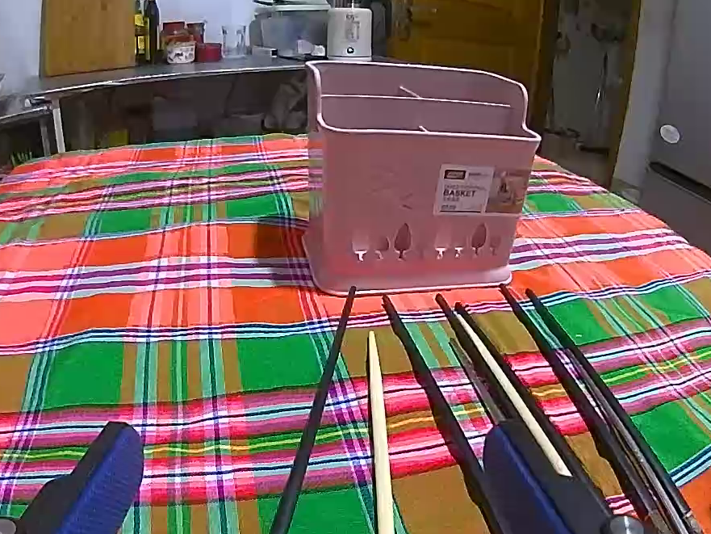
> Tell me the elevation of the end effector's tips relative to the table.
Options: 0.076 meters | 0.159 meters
0.076 meters
